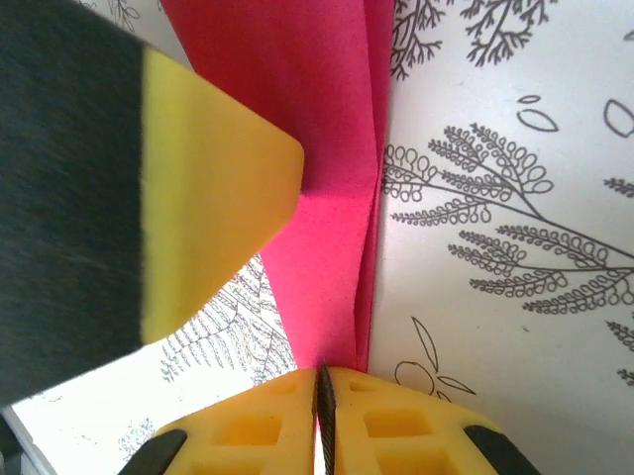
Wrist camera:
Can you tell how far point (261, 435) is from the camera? 7.1 centimeters
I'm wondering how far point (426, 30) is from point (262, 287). 6.8 centimeters
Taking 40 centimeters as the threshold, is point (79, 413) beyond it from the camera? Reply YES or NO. NO
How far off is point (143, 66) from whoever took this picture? 3.8 centimeters
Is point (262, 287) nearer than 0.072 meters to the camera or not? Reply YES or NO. NO
